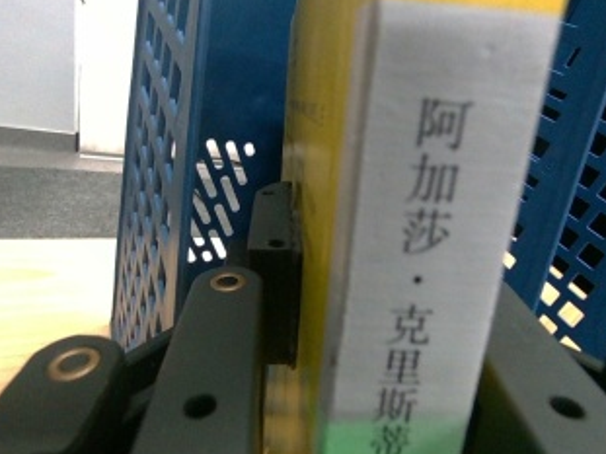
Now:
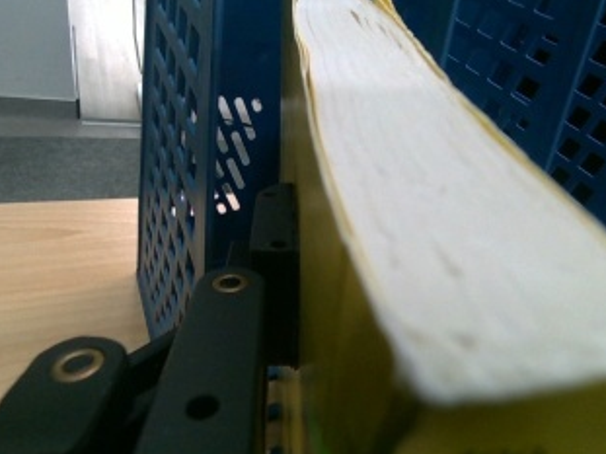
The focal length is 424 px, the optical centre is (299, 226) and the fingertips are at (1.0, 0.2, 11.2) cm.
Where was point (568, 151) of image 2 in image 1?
[566, 240]
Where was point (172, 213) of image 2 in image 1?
[146, 266]
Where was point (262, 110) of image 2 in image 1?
[254, 154]
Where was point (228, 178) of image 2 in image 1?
[216, 224]
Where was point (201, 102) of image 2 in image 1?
[179, 145]
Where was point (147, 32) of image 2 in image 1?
[134, 69]
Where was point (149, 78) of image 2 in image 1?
[133, 118]
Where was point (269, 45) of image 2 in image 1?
[268, 86]
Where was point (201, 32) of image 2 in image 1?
[183, 69]
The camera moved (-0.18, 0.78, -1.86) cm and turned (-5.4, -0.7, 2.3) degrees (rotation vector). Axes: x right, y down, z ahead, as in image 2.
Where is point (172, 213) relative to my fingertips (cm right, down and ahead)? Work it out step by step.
In image 1: (146, 266)
Lens distortion: small
Without the rotation = (146, 266) rotated by (5.4, 0.7, -2.3) degrees = (154, 232)
Shift in y = 232 - 213 = 19 px
Pixels from centre = 232 - 226 = 6 px
Depth = (focal length · move down - pixels from centre · move ahead) / shift = (424 · 0.78 - 6 · (-1.86)) / 19 = (330.72 - (-11.16)) / 19 = 341.88 / 19 = 18.0 cm
Right of the camera = (x - centre x) · depth / focal length = (172 - 299) · 18.0 / 424 = -5.4 cm
Down from the camera = (y - centre y) · depth / focal length = (213 - 226) · 18.0 / 424 = -0.6 cm
Offset = (right, down, depth) - fingertips = (-5.4, -0.6, 18.0) - (1.0, 0.2, 11.2) = (-6.4, -0.8, 6.8) cm
Between the fingers? no
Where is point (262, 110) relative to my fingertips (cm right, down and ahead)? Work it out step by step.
In image 1: (254, 154)
Lens distortion: small
Without the rotation = (254, 154) rotated by (5.4, 0.7, -2.3) degrees = (255, 114)
Shift in x = 255 - 262 = -7 px, too small to triangulate
Depth ≈ 24.8 cm
Right of the camera = (x - centre x) · depth / focal length = (262 - 299) · 24.8 / 424 = -2.2 cm
Down from the camera = (y - centre y) · depth / focal length = (110 - 226) · 24.8 / 424 = -6.8 cm
Offset = (right, down, depth) - fingertips = (-2.2, -6.8, 24.8) - (1.0, 0.2, 11.2) = (-3.2, -7.0, 13.6) cm
Between the fingers? no
